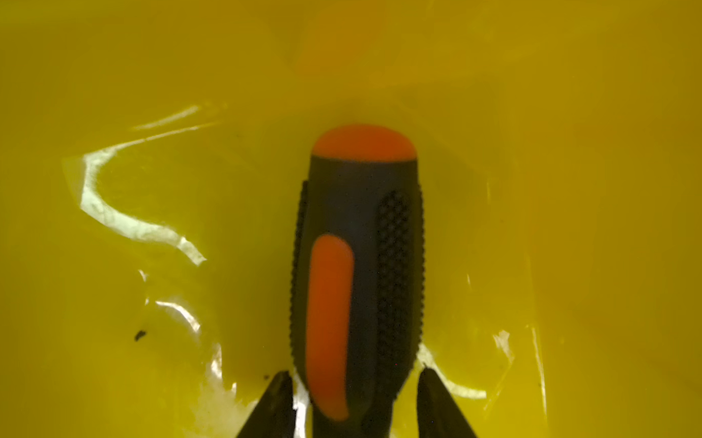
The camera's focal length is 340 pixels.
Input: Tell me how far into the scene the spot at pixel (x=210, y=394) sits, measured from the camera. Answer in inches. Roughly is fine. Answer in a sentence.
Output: In this image, the depth of the spot at pixel (x=210, y=394) is roughly 4 inches.
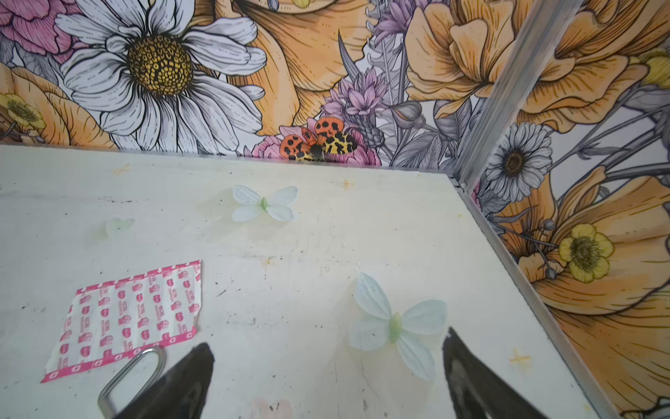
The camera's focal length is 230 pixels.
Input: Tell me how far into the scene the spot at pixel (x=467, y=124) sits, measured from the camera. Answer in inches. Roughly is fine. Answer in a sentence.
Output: In this image, the depth of the spot at pixel (x=467, y=124) is roughly 17 inches.
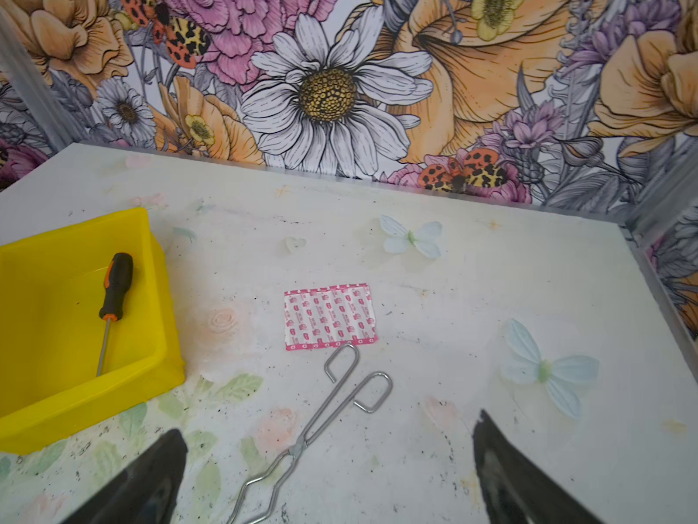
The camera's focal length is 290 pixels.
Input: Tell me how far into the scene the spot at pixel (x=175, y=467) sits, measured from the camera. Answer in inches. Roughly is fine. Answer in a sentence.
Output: In this image, the depth of the spot at pixel (x=175, y=467) is roughly 3 inches.
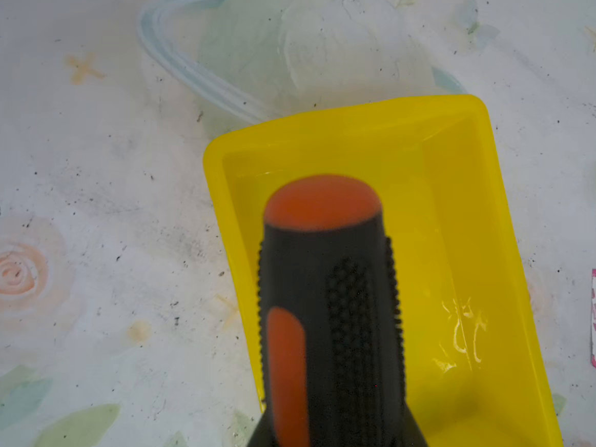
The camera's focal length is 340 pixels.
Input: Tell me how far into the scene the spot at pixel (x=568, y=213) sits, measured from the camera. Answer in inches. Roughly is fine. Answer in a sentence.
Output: In this image, the depth of the spot at pixel (x=568, y=213) is roughly 12 inches.
